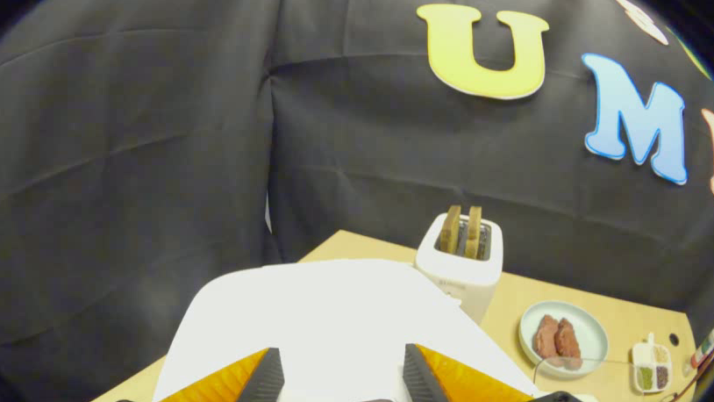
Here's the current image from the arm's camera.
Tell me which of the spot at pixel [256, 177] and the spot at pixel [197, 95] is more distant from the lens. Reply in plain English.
Checking the spot at pixel [256, 177] against the spot at pixel [197, 95], the farther from the camera turns out to be the spot at pixel [256, 177].
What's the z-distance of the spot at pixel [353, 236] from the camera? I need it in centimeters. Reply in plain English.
The spot at pixel [353, 236] is at a depth of 86.4 centimetres.
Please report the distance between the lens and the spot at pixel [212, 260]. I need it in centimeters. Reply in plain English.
The spot at pixel [212, 260] is at a depth of 81.8 centimetres.
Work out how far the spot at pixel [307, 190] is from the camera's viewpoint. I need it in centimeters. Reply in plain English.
As far as I can tell, the spot at pixel [307, 190] is 98.0 centimetres from the camera.
